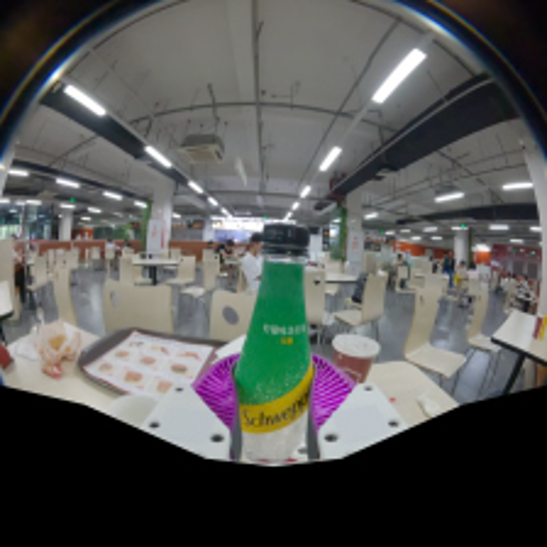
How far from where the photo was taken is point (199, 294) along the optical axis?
2.419 meters

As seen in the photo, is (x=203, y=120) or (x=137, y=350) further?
(x=203, y=120)

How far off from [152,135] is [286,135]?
299.8cm

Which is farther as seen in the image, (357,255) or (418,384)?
(357,255)

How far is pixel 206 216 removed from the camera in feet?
23.456

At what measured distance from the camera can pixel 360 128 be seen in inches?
129.08

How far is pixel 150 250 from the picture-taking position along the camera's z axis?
623.4cm

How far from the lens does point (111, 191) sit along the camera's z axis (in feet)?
16.785

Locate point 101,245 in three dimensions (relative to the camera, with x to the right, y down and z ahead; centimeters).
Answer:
(-579.2, -89.8, 527.4)

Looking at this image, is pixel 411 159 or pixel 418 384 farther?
pixel 411 159

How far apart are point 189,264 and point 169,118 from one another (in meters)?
3.172

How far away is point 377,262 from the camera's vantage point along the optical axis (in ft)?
19.729

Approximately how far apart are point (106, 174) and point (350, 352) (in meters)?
7.783

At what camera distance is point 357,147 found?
404.9cm

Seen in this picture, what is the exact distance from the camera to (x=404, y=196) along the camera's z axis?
5.480m

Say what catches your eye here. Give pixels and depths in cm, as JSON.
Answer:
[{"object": "tray", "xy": [152, 365], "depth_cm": 37.7}, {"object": "white table", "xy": [416, 387], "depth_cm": 33.8}, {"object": "paper cup", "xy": [355, 357], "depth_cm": 30.3}]

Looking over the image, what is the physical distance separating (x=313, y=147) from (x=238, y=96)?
222.7 cm

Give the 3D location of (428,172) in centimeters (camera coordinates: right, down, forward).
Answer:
(391.6, -255.2, 387.0)
